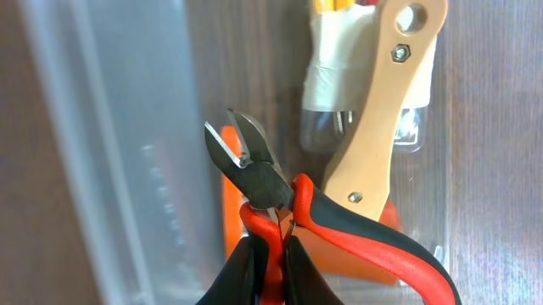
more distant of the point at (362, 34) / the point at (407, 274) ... point at (362, 34)
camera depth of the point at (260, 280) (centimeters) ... 8.0
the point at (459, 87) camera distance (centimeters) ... 17.0
